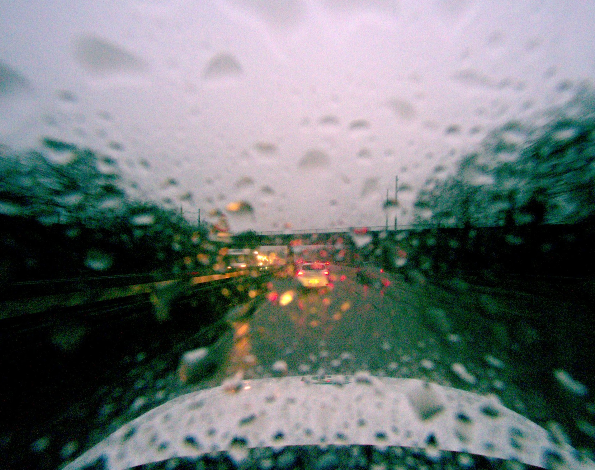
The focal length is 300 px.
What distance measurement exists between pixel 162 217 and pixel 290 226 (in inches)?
194

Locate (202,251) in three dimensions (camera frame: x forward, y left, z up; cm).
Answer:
(1233, 371, -68)

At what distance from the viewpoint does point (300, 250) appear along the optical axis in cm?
1474

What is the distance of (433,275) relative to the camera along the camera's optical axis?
25.0 metres

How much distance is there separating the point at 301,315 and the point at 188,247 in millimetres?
5855

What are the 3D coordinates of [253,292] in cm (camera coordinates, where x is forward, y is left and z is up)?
(1257, 179, -236)

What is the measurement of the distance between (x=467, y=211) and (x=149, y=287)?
26.9 m

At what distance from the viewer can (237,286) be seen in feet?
41.1

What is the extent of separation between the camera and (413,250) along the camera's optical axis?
1756 inches

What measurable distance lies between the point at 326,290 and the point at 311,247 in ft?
7.17

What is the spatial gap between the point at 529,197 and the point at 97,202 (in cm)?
3554

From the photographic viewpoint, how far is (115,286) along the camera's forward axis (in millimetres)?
5805

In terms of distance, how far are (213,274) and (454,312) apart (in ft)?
29.5

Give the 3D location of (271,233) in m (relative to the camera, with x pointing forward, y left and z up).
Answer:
(12.85, 1.04, 0.02)

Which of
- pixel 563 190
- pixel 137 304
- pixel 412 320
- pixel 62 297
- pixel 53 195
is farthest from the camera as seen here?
pixel 53 195

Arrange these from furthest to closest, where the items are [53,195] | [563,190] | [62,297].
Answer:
[53,195] → [563,190] → [62,297]

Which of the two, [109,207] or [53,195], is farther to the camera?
[109,207]

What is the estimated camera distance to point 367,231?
4974 cm

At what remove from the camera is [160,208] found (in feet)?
37.2

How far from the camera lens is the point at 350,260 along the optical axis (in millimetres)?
21145

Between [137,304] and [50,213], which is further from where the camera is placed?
[50,213]

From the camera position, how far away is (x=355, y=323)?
7.07 metres

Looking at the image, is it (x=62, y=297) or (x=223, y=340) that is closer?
(x=62, y=297)
